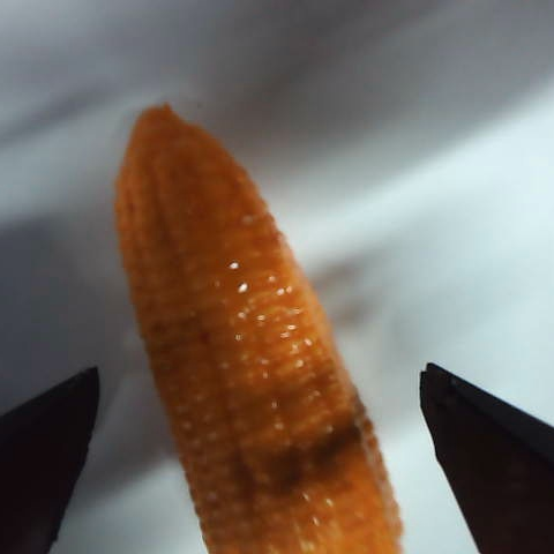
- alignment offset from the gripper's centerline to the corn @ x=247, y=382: left 3 millimetres, up 6 millimetres
